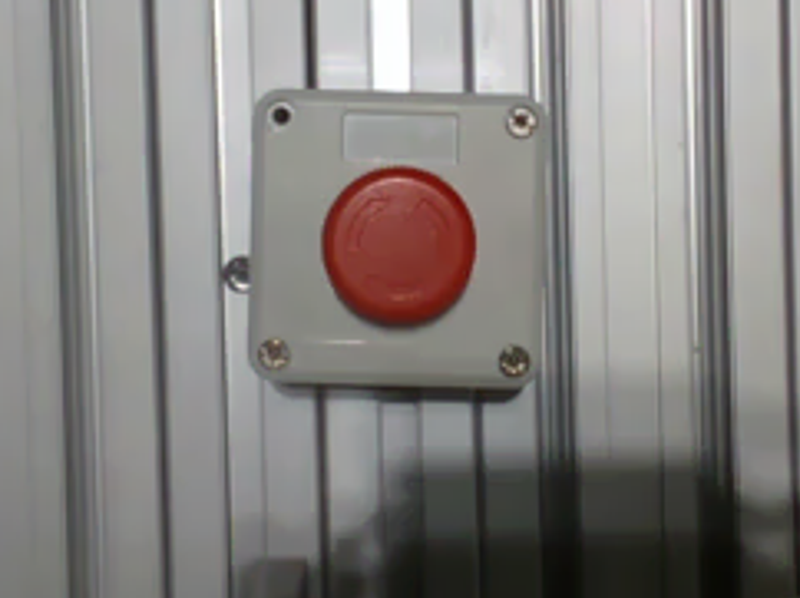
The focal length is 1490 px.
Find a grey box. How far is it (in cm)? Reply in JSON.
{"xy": [328, 137], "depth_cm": 36.0}
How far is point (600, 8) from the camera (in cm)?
42.3
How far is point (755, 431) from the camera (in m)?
0.425
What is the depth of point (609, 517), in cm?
42.6
